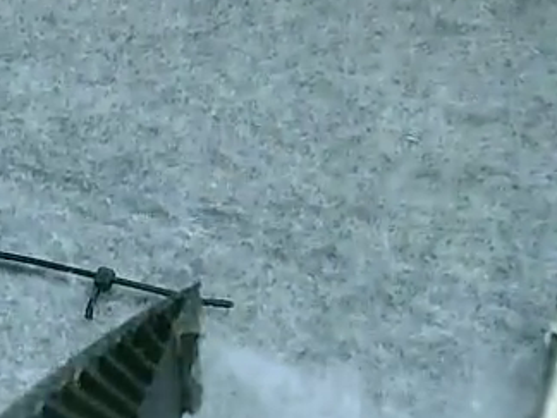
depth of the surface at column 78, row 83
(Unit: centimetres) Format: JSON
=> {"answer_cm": 22.4}
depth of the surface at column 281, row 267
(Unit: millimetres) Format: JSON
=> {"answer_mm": 205}
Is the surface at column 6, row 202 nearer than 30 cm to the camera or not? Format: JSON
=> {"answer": true}
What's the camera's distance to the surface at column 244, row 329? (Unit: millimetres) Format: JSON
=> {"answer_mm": 200}
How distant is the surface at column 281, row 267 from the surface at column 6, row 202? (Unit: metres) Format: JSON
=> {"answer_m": 0.079}
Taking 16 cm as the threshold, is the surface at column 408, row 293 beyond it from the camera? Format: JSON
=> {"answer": true}
